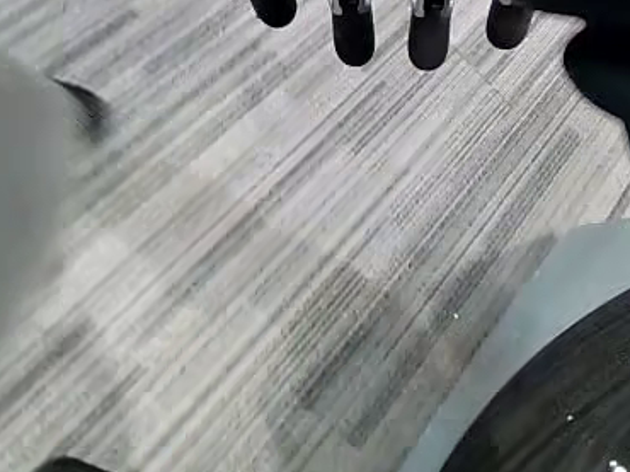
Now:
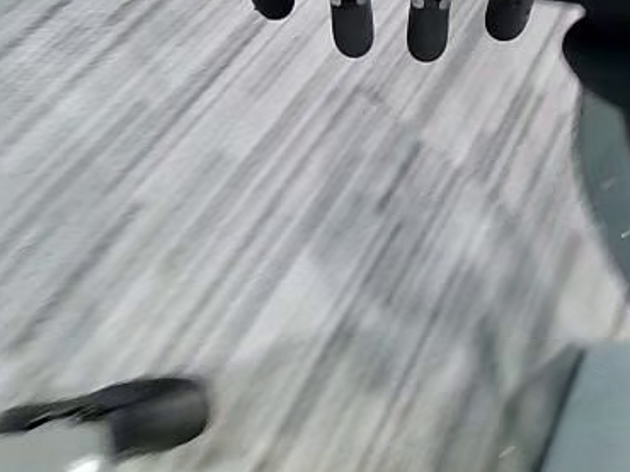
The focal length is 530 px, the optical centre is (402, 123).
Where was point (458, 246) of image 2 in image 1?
[467, 103]
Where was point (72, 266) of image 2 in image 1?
[87, 30]
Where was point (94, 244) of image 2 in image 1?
[109, 16]
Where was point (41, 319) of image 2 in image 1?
[54, 68]
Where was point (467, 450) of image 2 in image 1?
[445, 295]
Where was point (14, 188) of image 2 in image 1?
out of view
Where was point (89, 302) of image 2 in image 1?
[97, 64]
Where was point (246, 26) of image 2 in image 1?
out of view
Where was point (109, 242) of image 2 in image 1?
[123, 17]
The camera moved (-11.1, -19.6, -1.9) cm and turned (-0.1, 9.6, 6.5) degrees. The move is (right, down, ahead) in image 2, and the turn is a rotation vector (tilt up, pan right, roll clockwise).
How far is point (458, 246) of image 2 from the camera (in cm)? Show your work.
Match in image 1: (467, 103)
Lens distortion: small
Without the rotation = (467, 103) rotated by (0.1, -9.6, -6.5) degrees = (375, 100)
Shift in y = 100 − 246 = -146 px
Pixels from centre = 100 − 123 = -23 px
Depth = (focal length × move down − pixels from centre × move ahead) ÷ shift = (530 × (-19.6) − (-23) × (-1.9)) ÷ (-146) = (-10388 − 43.7) ÷ (-146) = -10431.7 ÷ (-146) = 71.5 cm
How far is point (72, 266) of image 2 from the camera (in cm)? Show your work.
Match in image 1: (87, 30)
Lens distortion: small
Without the rotation = (87, 30) rotated by (0.1, -9.6, -6.5) degrees = (-58, 63)
Shift in y = 63 − 266 = -203 px
Pixels from centre = 63 − 123 = -60 px
Depth = (focal length × move down − pixels from centre × move ahead) ÷ shift = (530 × (-19.6) − (-60) × (-1.9)) ÷ (-203) = (-10388 − 114) ÷ (-203) = -10502 ÷ (-203) = 51.7 cm
